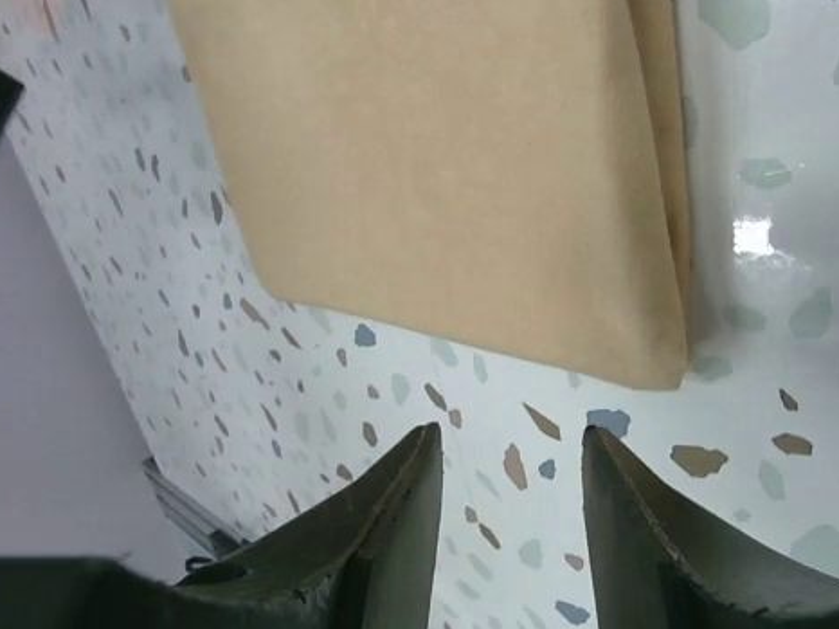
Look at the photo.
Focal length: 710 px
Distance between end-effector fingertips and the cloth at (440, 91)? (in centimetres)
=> 10.6 cm
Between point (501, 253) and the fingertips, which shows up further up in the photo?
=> point (501, 253)
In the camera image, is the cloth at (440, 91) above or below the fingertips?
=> above
